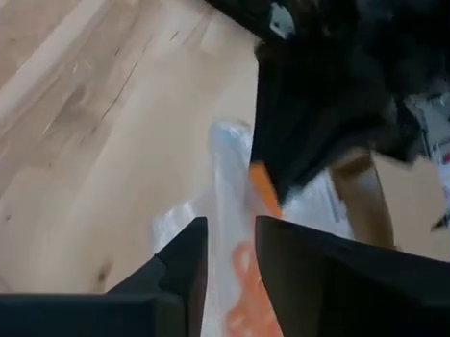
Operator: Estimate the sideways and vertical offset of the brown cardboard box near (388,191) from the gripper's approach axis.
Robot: 18.9 centimetres right, then 7.8 centimetres down
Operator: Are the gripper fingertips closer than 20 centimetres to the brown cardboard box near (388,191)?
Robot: no
